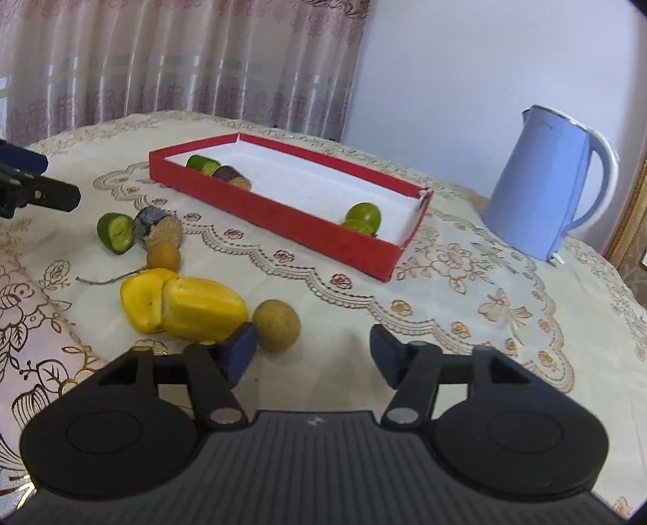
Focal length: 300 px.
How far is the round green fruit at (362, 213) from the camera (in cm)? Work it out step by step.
Real size ≈ 3.2 cm
Opposite edges: (351, 207), (380, 223)
Apparent size = √((380 - 351)² + (223 - 207)²) = 33 px
Depth = focal length · real size / apparent size = 300 · 3.2 / 33 = 29.1 cm
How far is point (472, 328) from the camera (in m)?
0.22
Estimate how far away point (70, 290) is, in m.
0.16
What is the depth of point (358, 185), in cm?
40.9
